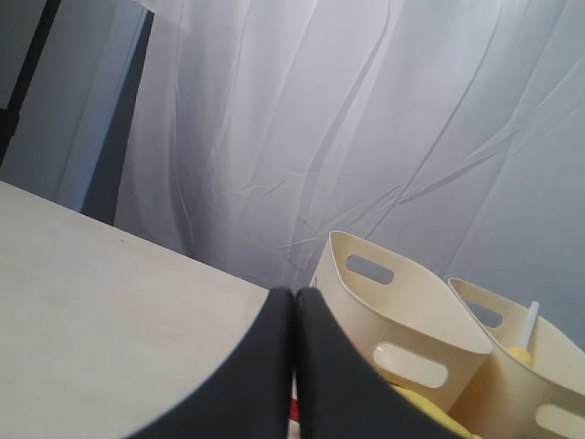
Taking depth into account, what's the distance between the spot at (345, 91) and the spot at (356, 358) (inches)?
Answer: 28.8 in
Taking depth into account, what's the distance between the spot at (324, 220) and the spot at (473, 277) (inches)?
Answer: 11.6 in
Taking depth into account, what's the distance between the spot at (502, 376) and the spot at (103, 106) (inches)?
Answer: 36.1 in
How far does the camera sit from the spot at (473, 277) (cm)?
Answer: 84.3 cm
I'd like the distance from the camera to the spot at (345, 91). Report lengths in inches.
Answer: 30.6 in
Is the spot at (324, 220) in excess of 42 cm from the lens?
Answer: yes
